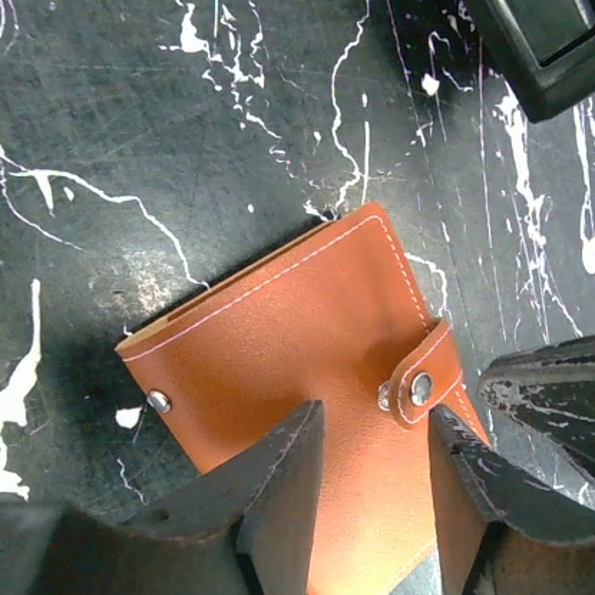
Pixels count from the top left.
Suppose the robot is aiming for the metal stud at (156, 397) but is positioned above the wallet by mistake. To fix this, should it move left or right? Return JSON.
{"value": "left"}

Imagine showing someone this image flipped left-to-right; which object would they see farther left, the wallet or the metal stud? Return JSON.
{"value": "the wallet"}

